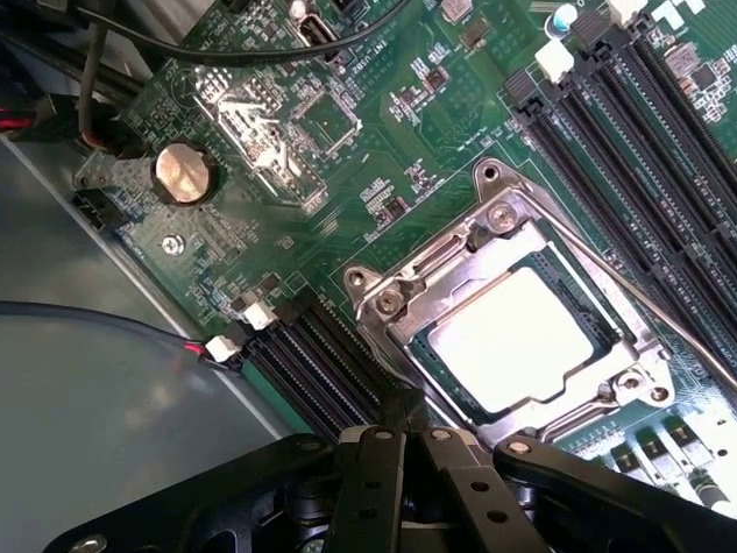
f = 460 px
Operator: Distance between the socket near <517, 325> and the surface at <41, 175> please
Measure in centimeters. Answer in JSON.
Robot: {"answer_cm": 18}
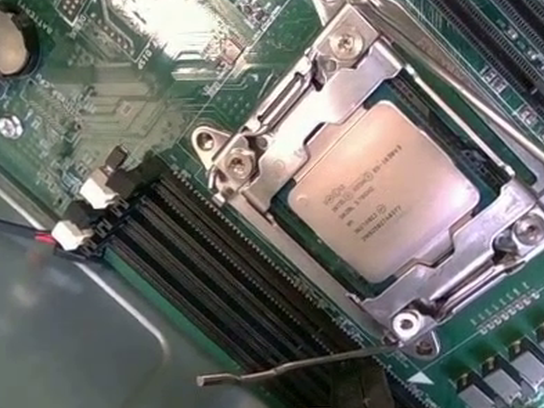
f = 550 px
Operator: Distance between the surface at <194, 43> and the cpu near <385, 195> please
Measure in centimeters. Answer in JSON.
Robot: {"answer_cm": 7}
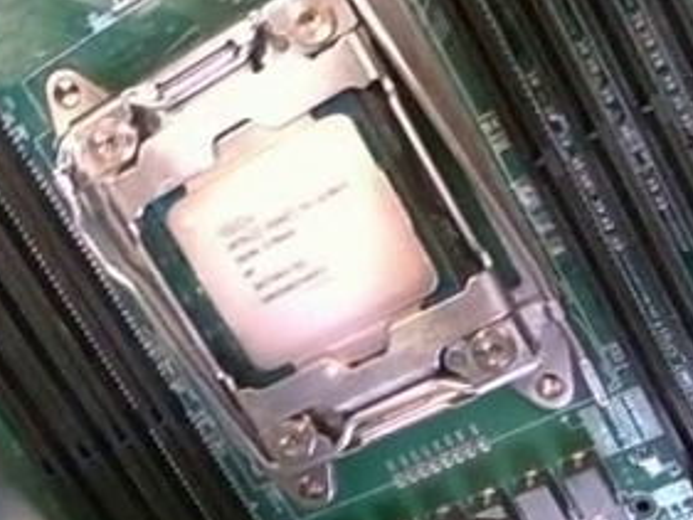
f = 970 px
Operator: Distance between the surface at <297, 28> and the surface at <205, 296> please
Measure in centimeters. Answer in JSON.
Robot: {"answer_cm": 6}
